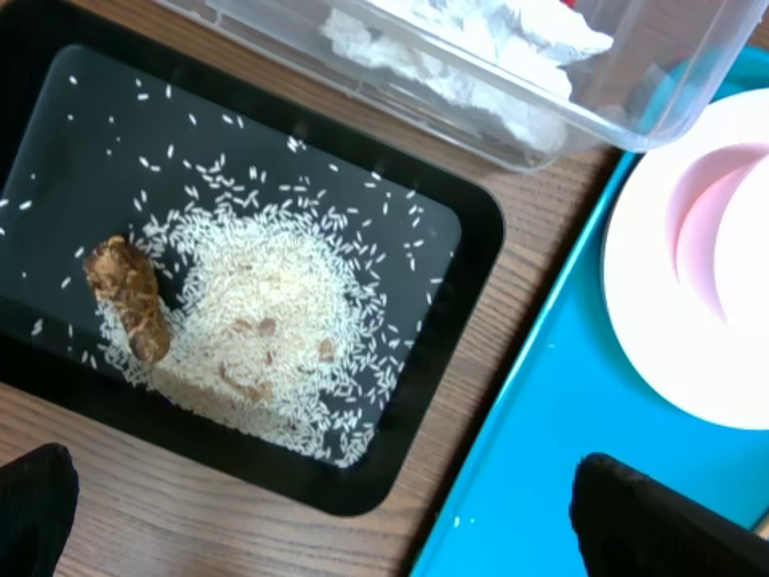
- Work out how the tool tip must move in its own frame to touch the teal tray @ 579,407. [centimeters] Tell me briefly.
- It's 15.1 cm right, 12.7 cm down and 17.6 cm forward.
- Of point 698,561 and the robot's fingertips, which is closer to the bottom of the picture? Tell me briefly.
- Point 698,561 is nearer the bottom of the picture than the robot's fingertips.
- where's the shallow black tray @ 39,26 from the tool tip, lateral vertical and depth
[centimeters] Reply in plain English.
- 14.5 cm left, 7.7 cm up and 22.1 cm forward in the hand's frame.
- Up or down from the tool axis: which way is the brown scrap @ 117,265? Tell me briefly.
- Move the gripper down.
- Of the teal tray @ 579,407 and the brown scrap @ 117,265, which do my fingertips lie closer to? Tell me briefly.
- The closer one is the brown scrap.
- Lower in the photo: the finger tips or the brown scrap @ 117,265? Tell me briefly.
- The finger tips are lower in the photo.
